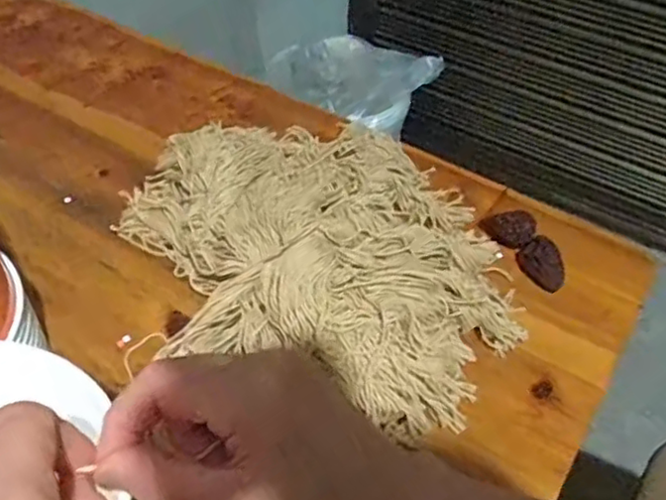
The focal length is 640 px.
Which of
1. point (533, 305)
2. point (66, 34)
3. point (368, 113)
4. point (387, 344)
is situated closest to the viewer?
point (387, 344)

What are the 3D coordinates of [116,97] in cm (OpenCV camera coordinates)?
(-22.8, -16.1, 67.5)

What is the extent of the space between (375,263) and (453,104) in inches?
50.02

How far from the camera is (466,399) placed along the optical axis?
43.0 centimetres

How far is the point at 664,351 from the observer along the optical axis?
4.056ft

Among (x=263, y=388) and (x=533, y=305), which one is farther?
(x=533, y=305)

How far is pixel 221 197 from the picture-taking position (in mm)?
499

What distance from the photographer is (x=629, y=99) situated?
1.302 m

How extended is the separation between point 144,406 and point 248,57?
42.97 inches

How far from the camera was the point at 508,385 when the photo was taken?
44.3 cm

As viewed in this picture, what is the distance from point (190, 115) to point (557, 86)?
103.0cm

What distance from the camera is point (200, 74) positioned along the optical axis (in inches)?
27.62

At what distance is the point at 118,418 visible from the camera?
247mm

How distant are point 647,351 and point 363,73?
2.580 feet

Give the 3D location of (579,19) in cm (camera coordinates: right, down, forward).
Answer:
(48.5, -45.3, 122.6)

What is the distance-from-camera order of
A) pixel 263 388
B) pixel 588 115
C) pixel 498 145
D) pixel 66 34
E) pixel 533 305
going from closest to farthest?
1. pixel 263 388
2. pixel 533 305
3. pixel 66 34
4. pixel 588 115
5. pixel 498 145

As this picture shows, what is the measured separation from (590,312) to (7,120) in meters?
0.578

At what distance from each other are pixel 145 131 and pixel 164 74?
10.1 cm

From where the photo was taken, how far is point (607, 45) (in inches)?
48.55

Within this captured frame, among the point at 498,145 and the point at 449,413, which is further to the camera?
the point at 498,145

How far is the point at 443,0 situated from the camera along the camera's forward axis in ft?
4.701

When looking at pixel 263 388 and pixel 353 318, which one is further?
pixel 353 318

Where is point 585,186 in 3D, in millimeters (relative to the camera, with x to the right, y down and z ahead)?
(622, -157, 1549)
